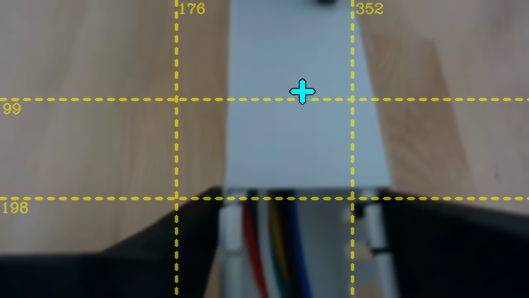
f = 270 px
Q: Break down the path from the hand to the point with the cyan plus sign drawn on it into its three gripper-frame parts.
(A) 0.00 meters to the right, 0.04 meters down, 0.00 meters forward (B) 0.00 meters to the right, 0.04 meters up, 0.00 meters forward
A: B
